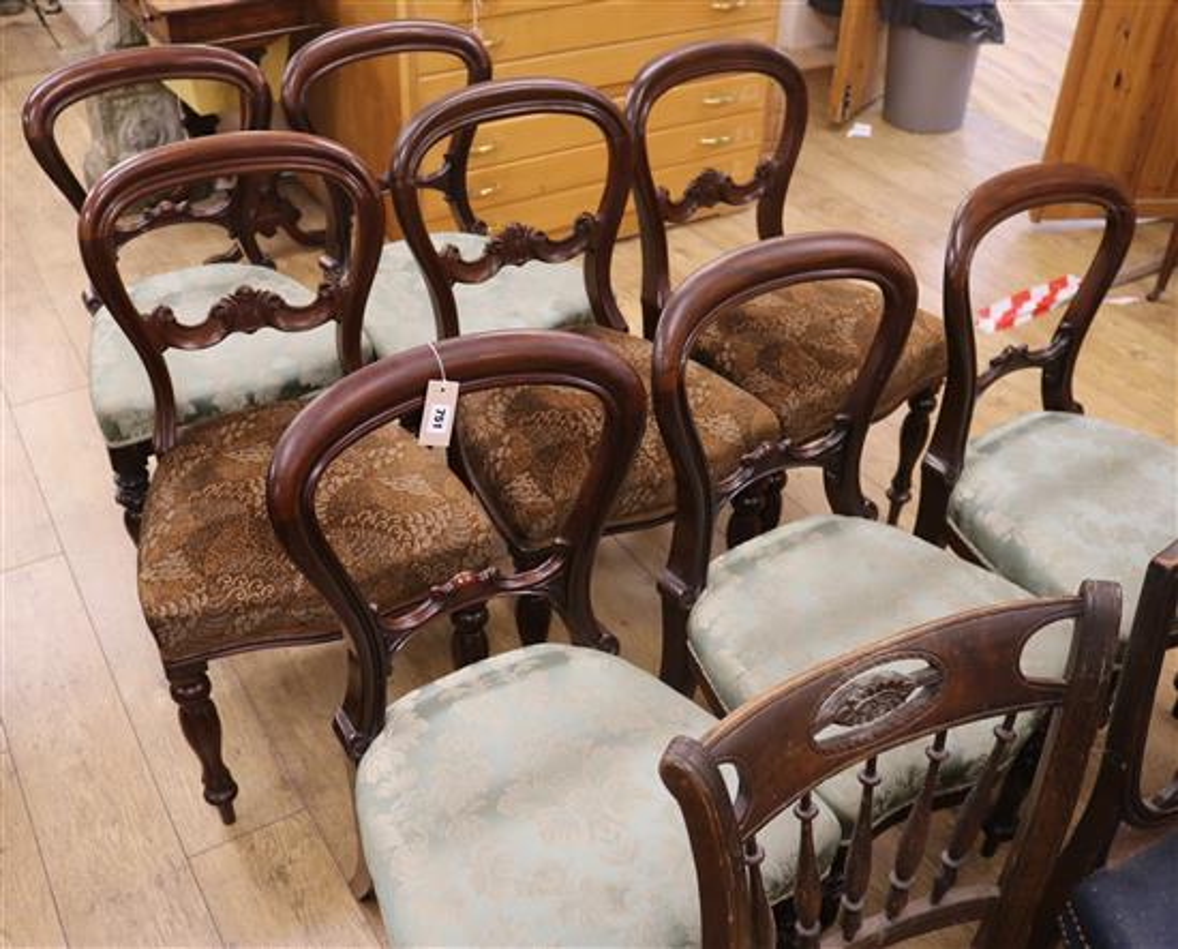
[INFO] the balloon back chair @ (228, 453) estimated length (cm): 86
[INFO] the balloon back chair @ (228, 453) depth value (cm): 238
